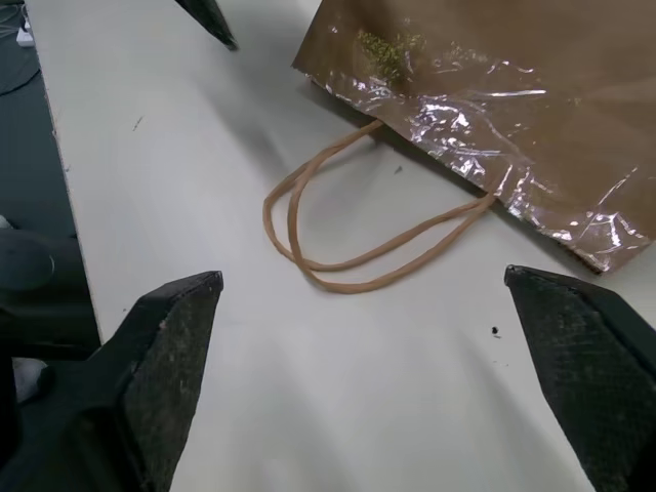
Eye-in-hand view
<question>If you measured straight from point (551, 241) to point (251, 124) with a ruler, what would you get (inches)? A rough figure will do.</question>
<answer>7in</answer>
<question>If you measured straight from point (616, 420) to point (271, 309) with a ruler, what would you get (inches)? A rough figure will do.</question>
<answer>5in</answer>
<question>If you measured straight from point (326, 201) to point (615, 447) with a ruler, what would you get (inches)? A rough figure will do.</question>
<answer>6in</answer>
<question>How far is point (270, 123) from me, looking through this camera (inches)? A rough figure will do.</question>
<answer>9in</answer>
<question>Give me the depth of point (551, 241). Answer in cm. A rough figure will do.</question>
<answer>18cm</answer>
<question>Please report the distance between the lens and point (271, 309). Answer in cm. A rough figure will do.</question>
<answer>17cm</answer>
